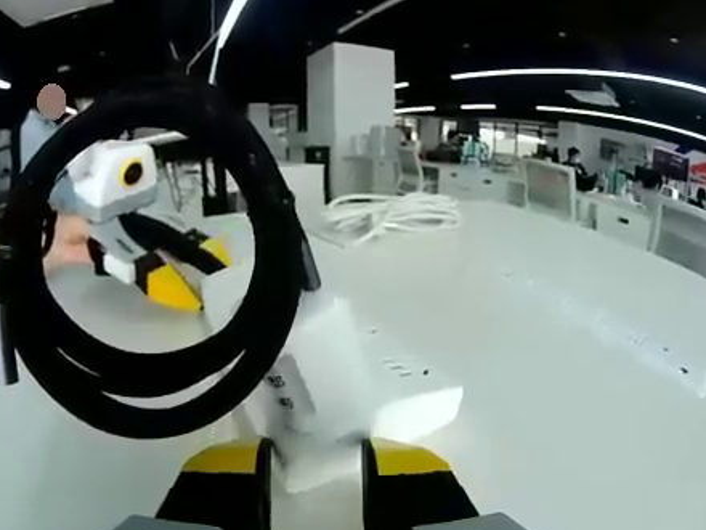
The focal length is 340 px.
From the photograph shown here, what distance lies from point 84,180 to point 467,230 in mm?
574

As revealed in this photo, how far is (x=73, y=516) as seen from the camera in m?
0.073

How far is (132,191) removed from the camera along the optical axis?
0.833ft

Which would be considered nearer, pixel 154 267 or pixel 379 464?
pixel 379 464

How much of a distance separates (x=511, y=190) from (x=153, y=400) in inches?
104.04

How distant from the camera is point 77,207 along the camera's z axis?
0.227m

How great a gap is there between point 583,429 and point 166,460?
0.728 ft

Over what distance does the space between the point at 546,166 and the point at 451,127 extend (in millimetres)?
3584

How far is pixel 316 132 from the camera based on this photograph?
4743 mm

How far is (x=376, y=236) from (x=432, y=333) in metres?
0.269

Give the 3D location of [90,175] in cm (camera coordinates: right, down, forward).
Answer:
(-21.8, -8.2, 21.8)

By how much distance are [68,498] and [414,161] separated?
3593 mm

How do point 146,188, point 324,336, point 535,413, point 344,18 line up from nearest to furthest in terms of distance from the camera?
1. point 324,336
2. point 535,413
3. point 146,188
4. point 344,18

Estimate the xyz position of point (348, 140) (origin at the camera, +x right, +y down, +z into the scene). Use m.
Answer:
(-0.029, -1.722, 4.493)

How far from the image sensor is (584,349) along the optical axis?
230mm

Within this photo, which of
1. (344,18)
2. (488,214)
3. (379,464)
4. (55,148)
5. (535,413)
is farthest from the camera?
(344,18)

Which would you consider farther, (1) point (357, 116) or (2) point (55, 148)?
(1) point (357, 116)

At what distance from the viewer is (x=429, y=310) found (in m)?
0.281

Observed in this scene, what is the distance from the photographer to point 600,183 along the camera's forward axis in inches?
98.44

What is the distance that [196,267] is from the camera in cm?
28.9

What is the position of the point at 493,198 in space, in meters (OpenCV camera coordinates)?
(1.113, -0.538, 2.502)

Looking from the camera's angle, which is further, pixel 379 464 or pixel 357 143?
pixel 357 143

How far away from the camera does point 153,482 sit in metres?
0.105
